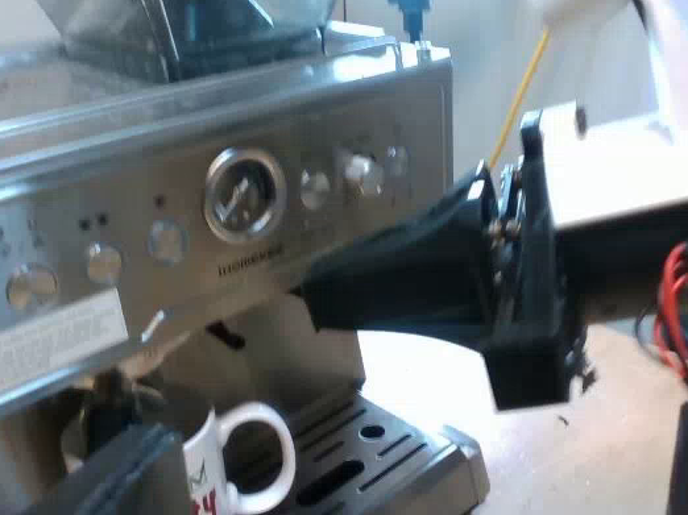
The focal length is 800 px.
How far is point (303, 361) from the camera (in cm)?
59.0
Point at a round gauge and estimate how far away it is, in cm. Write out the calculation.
Pixel: (244, 186)
Opposite edges: (241, 242), (250, 149)
Size in the image = sqrt((250 - 241)^2 + (242 - 149)^2) = 93 px
True size ≈ 4.5 cm
Depth = focal length * true size / size in the image = 800 * 4.5 / 93 = 38.7 cm
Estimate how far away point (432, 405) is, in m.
0.708
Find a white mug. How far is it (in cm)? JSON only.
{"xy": [218, 502], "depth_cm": 45.6}
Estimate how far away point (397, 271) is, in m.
0.248
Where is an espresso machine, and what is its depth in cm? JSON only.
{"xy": [208, 135], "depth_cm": 35.5}
